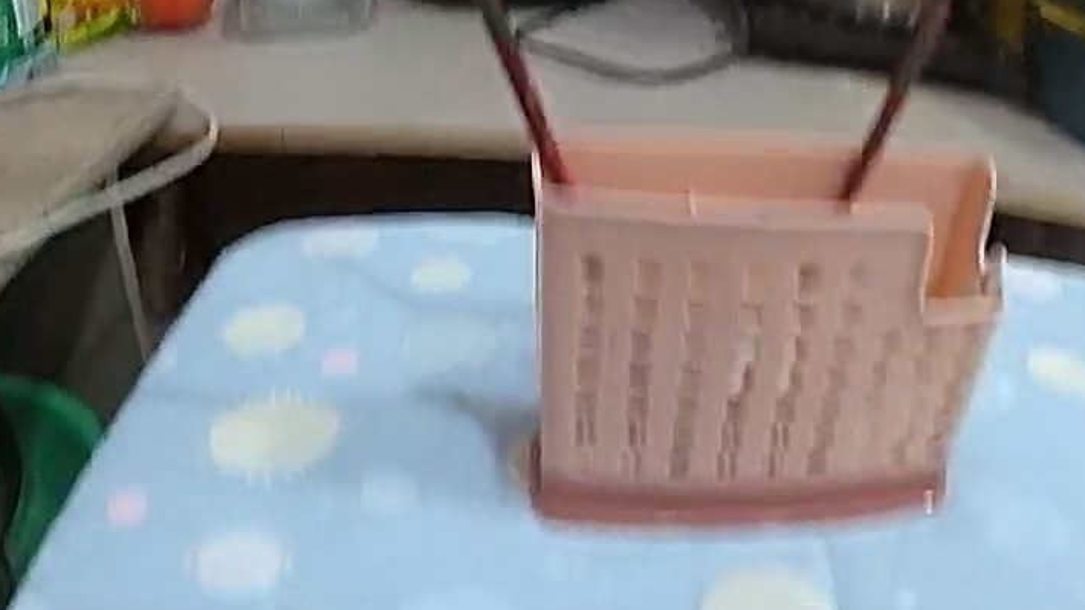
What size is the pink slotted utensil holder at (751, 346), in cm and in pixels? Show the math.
Actual span ≈ 15.7 cm
Edge pixels: (766, 519), (768, 137)
Apparent span = √((768 - 766)² + (519 - 137)²) = 382 px
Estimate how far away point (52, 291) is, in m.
0.675
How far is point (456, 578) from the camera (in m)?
0.365
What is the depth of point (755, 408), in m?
0.355
